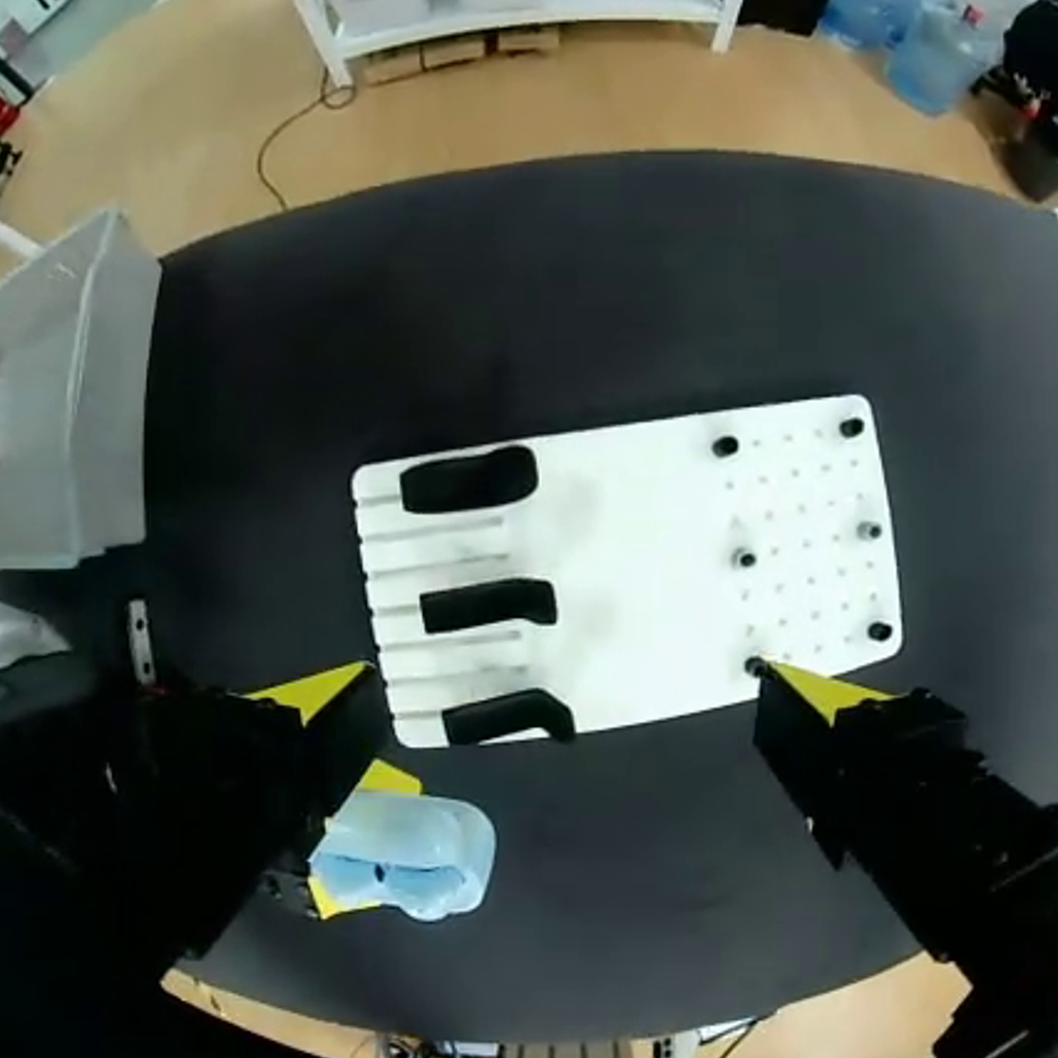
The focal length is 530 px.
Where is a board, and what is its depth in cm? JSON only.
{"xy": [644, 542], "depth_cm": 26.8}
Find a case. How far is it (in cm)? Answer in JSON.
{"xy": [408, 860], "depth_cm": 8.8}
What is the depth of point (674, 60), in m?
1.14
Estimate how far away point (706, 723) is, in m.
0.27
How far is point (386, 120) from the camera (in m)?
1.11
